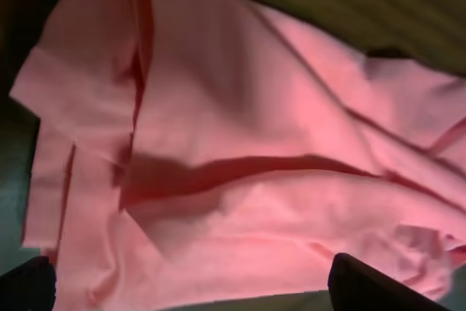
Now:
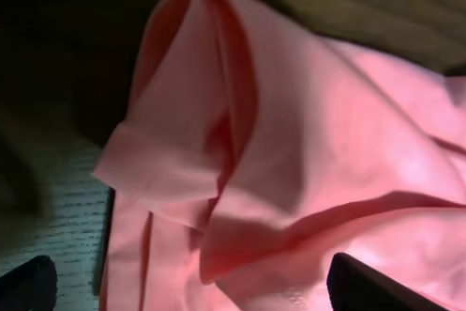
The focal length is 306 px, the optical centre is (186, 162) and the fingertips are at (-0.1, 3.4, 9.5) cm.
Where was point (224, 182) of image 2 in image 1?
[136, 117]
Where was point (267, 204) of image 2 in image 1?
[178, 144]
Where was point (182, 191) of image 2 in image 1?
[98, 121]
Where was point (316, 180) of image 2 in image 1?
[224, 128]
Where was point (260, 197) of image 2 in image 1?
[170, 136]
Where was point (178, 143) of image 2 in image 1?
[89, 71]
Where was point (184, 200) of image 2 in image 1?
[102, 132]
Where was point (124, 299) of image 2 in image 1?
[44, 224]
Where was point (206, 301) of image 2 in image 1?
[128, 238]
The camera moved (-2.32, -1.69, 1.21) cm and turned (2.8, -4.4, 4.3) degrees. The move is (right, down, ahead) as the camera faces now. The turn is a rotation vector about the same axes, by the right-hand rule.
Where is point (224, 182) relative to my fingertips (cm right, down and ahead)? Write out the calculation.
Match in image 1: (136, 117)
Lens distortion: small
Without the rotation = (136, 117) rotated by (-2.8, 4.4, -4.3) degrees = (157, 135)
Shift in x = 157 - 224 = -67 px
Pixels from centre = 157 - 186 = -29 px
Depth = (focal length × move right - pixels from centre × move ahead) / shift = (306 × (-2.32) - (-29) × 1.21) / (-67) = (-709.92 - (-35.09)) / (-67) = -674.83 / (-67) = 10.1 cm
Right of the camera = (x - centre x) × depth / focal length = (224 - 186) × 10.1 / 306 = 1.3 cm
Down from the camera = (y - centre y) × depth / focal length = (182 - 162) × 10.1 / 306 = 0.7 cm
Offset = (right, down, depth) - fingertips = (1.3, 0.7, 10.1) - (-0.1, 3.4, 9.5) = (1.4, -2.7, 0.6) cm
Between the fingers? no
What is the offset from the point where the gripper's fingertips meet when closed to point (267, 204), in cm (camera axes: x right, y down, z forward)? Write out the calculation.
Match in image 1: (178, 144)
Lens distortion: small
Without the rotation = (178, 144) rotated by (-2.8, 4.4, -4.3) degrees = (201, 159)
Shift in x = 201 - 267 = -66 px
Pixels from centre = 201 - 186 = 15 px
Depth = (focal length × move right - pixels from centre × move ahead) / shift = (306 × (-2.32) - 15 × 1.21) / (-66) = (-709.92 - 18.15) / (-66) = -728.07 / (-66) = 11.0 cm
Right of the camera = (x - centre x) × depth / focal length = (267 - 186) × 11.0 / 306 = 2.9 cm
Down from the camera = (y - centre y) × depth / focal length = (204 - 162) × 11.0 / 306 = 1.5 cm
Offset = (right, down, depth) - fingertips = (2.9, 1.5, 11.0) - (-0.1, 3.4, 9.5) = (3.0, -1.9, 1.5) cm
Between the fingers? no
